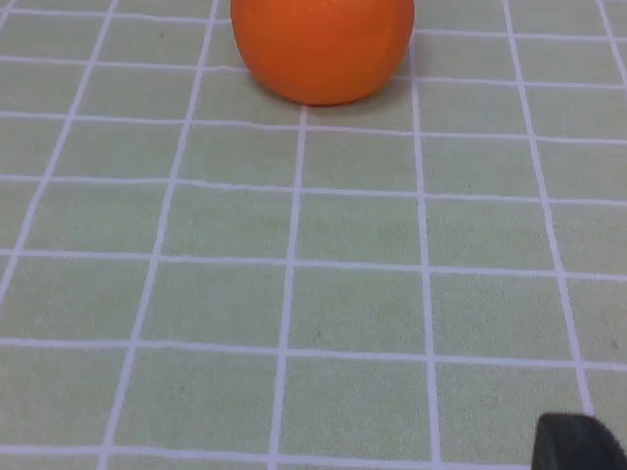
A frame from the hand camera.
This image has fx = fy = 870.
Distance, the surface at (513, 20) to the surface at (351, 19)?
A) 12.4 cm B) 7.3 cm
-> A
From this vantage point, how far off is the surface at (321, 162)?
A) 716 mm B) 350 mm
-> B
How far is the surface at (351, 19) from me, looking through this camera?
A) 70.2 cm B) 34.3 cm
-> B
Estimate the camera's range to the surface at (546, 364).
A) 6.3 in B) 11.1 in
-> B
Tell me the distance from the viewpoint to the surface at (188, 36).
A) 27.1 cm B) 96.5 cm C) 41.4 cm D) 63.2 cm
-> C
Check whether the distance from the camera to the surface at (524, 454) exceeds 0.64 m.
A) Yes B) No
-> B
